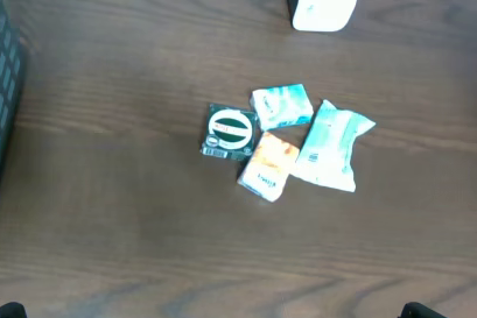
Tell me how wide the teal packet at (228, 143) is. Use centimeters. 5.9
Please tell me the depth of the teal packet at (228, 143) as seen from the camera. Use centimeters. 47.4
